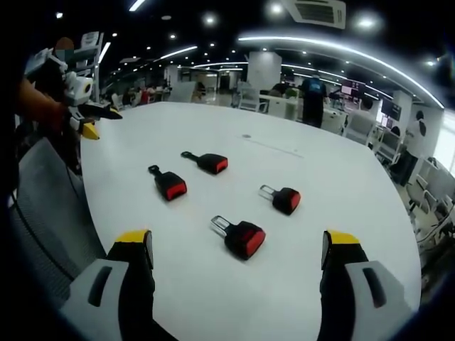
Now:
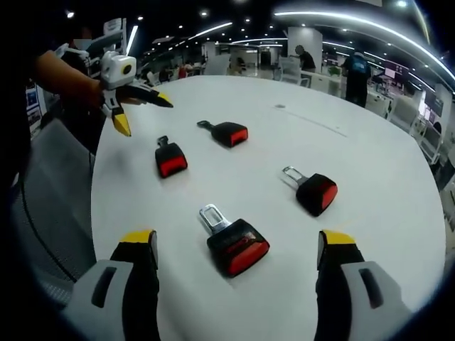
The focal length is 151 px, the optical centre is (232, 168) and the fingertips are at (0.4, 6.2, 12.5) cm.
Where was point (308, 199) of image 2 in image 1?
[282, 204]
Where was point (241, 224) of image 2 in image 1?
[244, 224]
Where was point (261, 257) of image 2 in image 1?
[261, 243]
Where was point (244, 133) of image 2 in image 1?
[225, 162]
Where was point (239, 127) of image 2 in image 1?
[220, 158]
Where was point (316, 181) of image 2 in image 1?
[285, 192]
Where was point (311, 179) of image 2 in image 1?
[281, 191]
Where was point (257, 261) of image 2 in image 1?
[259, 246]
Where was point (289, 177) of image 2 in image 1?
[266, 193]
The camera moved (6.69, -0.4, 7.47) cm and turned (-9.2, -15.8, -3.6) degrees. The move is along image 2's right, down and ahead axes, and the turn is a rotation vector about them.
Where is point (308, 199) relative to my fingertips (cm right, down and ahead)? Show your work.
Match in image 1: (282, 204)
Lens distortion: too large to triangulate
Depth by eye ~ 17.5 cm
Right of the camera ~ 10.0 cm
Down from the camera ~ 4.0 cm
From the fingertips = (right, down, depth) - fingertips = (10.0, 4.0, 17.5) - (0.4, 6.2, 12.5) = (9.6, -2.2, 5.0) cm
Between the fingers? no
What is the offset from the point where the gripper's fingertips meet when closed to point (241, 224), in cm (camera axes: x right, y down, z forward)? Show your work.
Match in image 1: (244, 224)
Lens distortion: small
Without the rotation = (244, 224) rotated by (9.2, 15.8, 3.6) degrees = (283, 202)
Parallax in x = 283 - 241 = 42 px
Pixels from centre = 283 - 232 = 51 px
Depth = (focal length * move right - pixels from centre * move ahead) / parallax = (151 * 6.69 - 51 * 7.47) / 42 = (1010.19 - 380.97) / 42 = 629.22 / 42 = 15.0 cm
Right of the camera ~ 1.0 cm
Down from the camera ~ 5.9 cm
From the fingertips = (right, down, depth) - fingertips = (1.0, 5.9, 15.0) - (0.4, 6.2, 12.5) = (0.6, -0.3, 2.5) cm
Between the fingers? no
